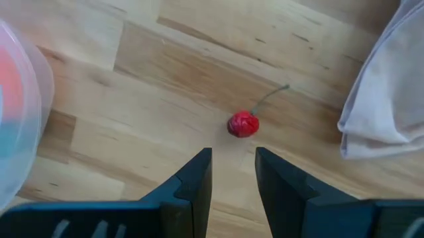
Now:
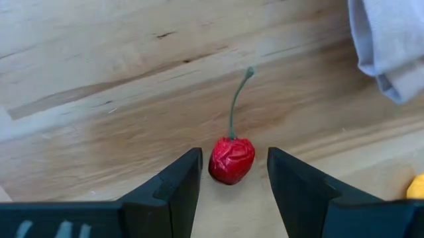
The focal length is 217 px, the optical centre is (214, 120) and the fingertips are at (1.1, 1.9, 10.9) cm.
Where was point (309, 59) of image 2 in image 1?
[315, 105]
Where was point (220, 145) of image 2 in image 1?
[242, 113]
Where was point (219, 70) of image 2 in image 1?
[270, 76]
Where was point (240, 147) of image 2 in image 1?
[253, 121]
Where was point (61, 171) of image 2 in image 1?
[153, 65]
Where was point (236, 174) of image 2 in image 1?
[242, 132]
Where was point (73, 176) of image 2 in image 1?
[155, 72]
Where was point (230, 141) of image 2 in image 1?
[250, 114]
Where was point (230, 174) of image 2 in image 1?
[239, 129]
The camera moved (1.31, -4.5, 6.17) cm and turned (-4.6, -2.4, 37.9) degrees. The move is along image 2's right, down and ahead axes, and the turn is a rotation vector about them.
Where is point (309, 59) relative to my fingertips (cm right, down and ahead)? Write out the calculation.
Same point in image 1: (315, 105)
Lens distortion: small
Corrected for the turn = (315, 105) rotated by (4.6, 2.4, -37.9) degrees = (290, 24)
Parallax in y = 24 − 59 = -35 px
Pixels from centre = 24 − 120 = -96 px
Depth = (focal length × move down − pixels from centre × move ahead) / parallax = (217 × (-4.5) − (-96) × 6.17) / (-35) = (-976.5 − (-592.32)) / (-35) = -384.18 / (-35) = 11.0 cm
Right of the camera = (x − centre x) × depth / focal length = (309 − 214) × 11.0 / 217 = 4.8 cm
Down from the camera = (y − centre y) × depth / focal length = (59 − 120) × 11.0 / 217 = -3.1 cm
Offset = (right, down, depth) − fingertips = (4.8, -3.1, 11.0) − (1.1, 1.9, 10.9) = (3.7, -5.0, 0.1) cm
Between the fingers? no
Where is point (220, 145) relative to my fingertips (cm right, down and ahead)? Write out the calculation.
Same point in image 1: (242, 113)
Lens distortion: small
Corrected for the turn = (242, 113) rotated by (4.6, 2.4, -37.9) degrees = (235, 78)
Parallax in y = 78 − 145 = -67 px
Pixels from centre = 78 − 120 = -42 px
Depth = (focal length × move down − pixels from centre × move ahead) / parallax = (217 × (-4.5) − (-42) × 6.17) / (-67) = (-976.5 − (-259.14)) / (-67) = -717.36 / (-67) = 10.7 cm
Right of the camera = (x − centre x) × depth / focal length = (220 − 214) × 10.7 / 217 = 0.3 cm
Down from the camera = (y − centre y) × depth / focal length = (145 − 120) × 10.7 / 217 = 1.2 cm
Offset = (right, down, depth) − fingertips = (0.3, 1.2, 10.7) − (1.1, 1.9, 10.9) = (-0.8, -0.7, -0.2) cm
Between the fingers? yes
